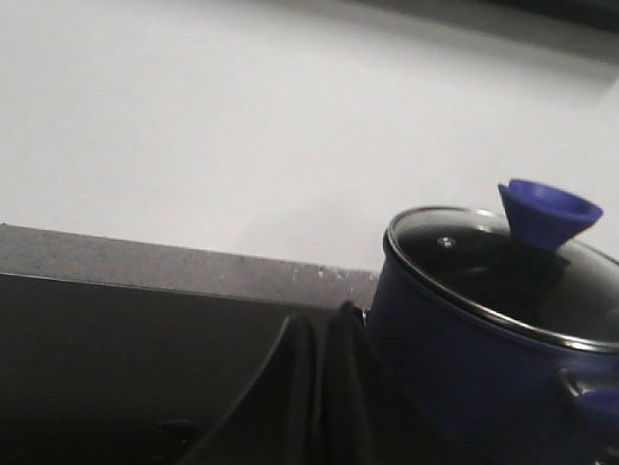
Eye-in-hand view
Point to a blue flared knob, then give the depth in cm. -> <548, 212>, 31cm
Depth check: which is nearer the camera, the spot at pixel <17, 24> or the spot at pixel <409, 357>? -> the spot at pixel <409, 357>
What's the distance to the spot at pixel <389, 316> from the camera position (cm)? No need to be exact. -> 34cm
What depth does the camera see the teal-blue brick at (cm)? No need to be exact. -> not in the image
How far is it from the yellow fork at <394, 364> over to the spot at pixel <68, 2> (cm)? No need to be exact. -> can't see any yellow fork
